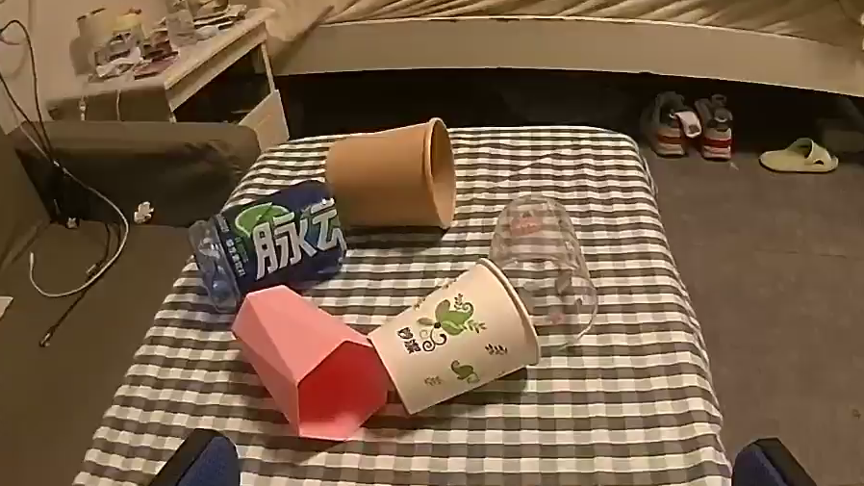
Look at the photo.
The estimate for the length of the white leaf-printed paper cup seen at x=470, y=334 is 81 mm.
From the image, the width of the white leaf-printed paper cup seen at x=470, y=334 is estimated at 57 mm.
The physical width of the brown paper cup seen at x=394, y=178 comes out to 103 mm.
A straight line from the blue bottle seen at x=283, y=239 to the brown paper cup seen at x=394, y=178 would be 94 mm long.
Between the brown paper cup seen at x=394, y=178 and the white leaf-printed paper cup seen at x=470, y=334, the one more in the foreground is the white leaf-printed paper cup.
